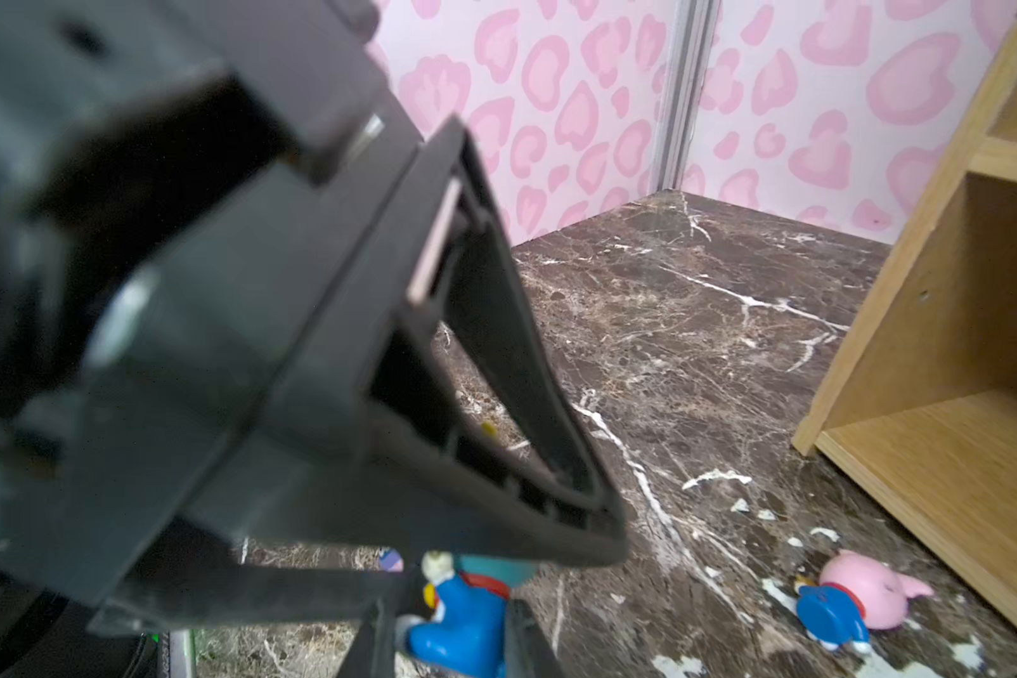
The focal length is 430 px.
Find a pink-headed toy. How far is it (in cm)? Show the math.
Position in the image: (862, 593)
Edge pixels: (815, 638), (890, 569)
Size in pixels = √((890 − 815)² + (638 − 569)²) = 102 px
True size ≈ 4.4 cm
Depth = focal length × true size ÷ size in pixels = 430 × 4.4 ÷ 102 = 18.5 cm
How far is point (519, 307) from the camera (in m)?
0.077
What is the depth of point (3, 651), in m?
0.171
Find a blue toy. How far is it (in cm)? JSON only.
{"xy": [828, 611], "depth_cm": 18.8}
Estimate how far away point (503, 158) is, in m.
0.549
